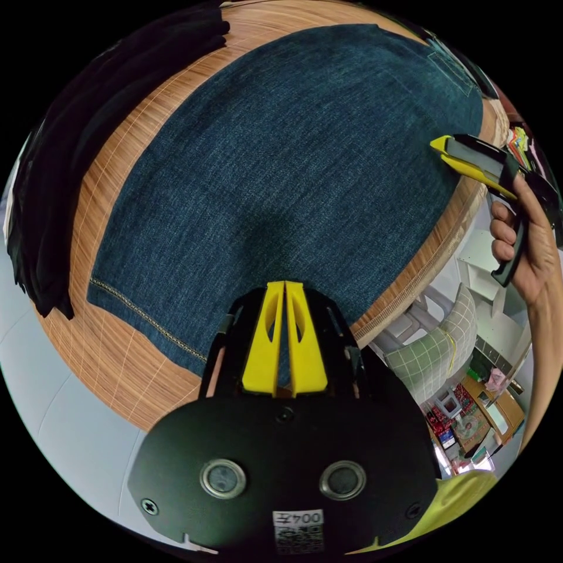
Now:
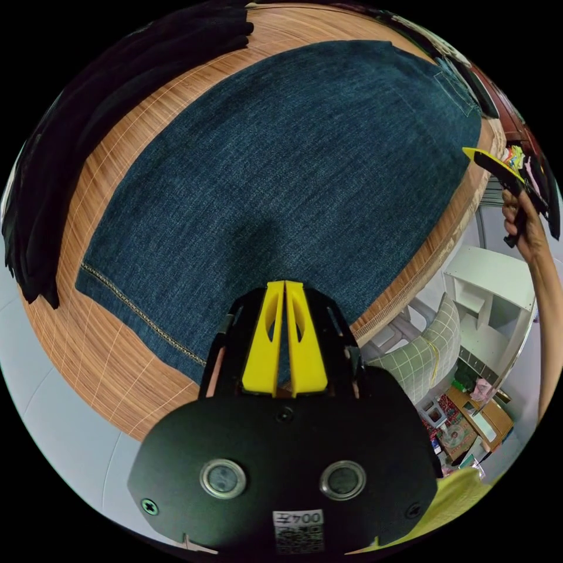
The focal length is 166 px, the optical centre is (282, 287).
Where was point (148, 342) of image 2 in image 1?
[159, 345]
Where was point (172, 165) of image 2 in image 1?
[163, 177]
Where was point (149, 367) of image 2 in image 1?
[162, 368]
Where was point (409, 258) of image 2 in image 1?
[414, 251]
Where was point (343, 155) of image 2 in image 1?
[336, 146]
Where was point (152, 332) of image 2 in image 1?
[162, 337]
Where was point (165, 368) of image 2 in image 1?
[177, 369]
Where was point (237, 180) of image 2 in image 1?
[227, 185]
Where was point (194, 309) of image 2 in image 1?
[199, 313]
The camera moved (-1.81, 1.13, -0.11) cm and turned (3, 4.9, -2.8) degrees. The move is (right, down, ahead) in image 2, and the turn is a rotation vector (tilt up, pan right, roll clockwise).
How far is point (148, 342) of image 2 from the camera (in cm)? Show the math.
Match in image 1: (159, 345)
Lens distortion: too large to triangulate
Depth ≈ 19.1 cm
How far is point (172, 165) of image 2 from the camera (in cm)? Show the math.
Match in image 1: (163, 177)
Lens distortion: too large to triangulate
Depth ≈ 13.3 cm
